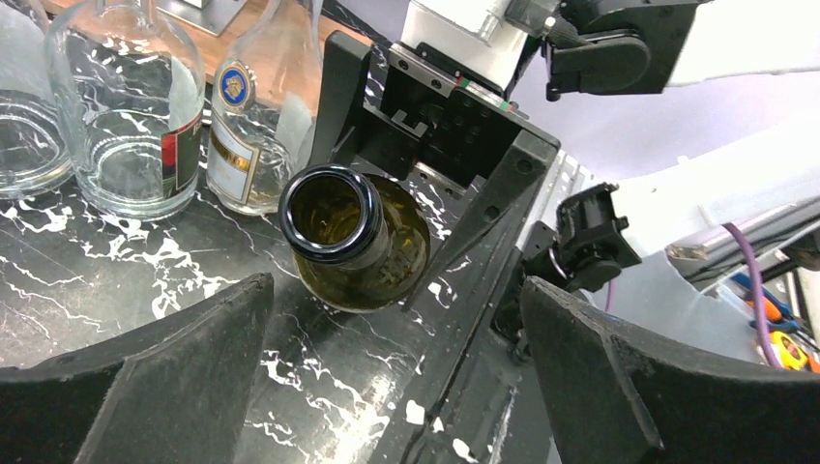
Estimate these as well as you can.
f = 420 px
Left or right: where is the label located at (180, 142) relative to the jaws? left
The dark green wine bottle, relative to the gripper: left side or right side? left
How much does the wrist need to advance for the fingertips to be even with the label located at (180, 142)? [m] 0.164 m
